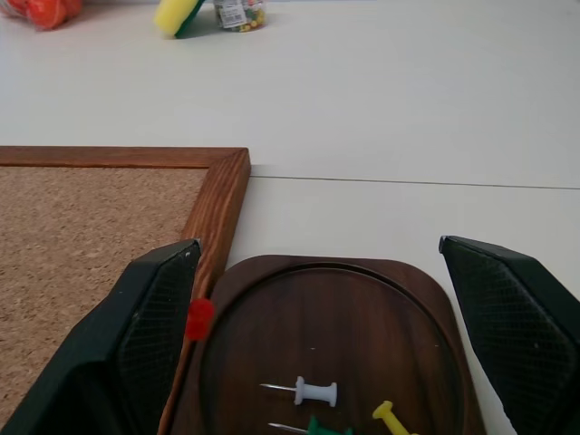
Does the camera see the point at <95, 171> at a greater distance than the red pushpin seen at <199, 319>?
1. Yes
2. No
1
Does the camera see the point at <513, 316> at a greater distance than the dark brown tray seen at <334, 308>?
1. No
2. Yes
1
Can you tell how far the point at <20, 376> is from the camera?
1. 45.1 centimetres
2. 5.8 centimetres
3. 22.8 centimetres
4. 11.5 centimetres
4
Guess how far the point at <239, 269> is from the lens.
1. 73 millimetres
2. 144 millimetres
2
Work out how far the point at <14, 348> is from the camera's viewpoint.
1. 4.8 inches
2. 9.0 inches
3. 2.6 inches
1
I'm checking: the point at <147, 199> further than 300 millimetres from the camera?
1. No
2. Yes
1
